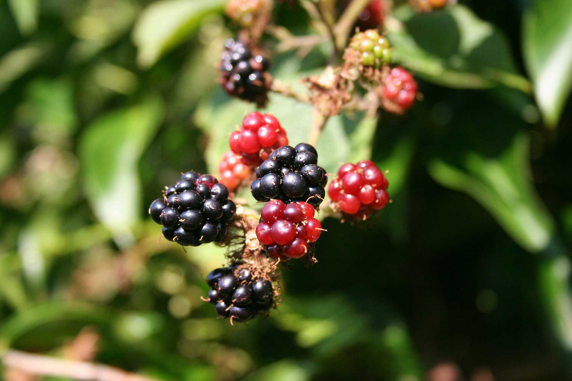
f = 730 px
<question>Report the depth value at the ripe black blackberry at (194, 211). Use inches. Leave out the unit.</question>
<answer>6.3</answer>
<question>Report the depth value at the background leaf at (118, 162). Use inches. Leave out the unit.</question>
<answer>11.0</answer>
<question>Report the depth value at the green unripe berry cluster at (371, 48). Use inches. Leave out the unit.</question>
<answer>7.1</answer>
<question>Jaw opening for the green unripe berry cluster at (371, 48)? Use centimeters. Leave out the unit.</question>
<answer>1.1</answer>
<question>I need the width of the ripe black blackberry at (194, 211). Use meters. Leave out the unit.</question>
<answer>0.019</answer>
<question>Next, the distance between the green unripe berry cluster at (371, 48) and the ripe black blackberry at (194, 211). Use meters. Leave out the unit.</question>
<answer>0.061</answer>
